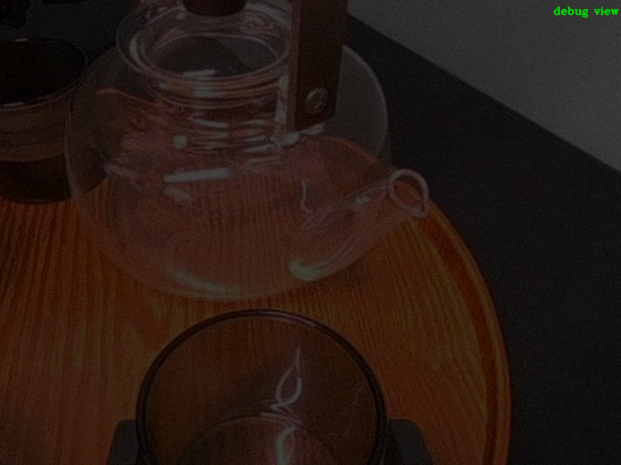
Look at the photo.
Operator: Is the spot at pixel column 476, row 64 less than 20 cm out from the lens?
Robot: No
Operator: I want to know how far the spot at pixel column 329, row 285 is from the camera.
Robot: Approx. 26.9 cm
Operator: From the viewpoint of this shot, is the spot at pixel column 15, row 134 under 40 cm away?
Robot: Yes
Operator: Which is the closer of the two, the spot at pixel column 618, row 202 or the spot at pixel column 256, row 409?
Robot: The spot at pixel column 256, row 409
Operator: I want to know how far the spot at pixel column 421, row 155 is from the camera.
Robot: Approx. 34.9 cm
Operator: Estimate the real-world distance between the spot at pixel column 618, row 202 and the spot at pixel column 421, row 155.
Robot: Approx. 10.3 cm
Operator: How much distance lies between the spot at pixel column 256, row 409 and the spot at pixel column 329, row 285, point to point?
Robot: Approx. 7.7 cm
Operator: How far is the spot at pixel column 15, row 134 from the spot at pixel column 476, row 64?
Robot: Approx. 28.8 cm
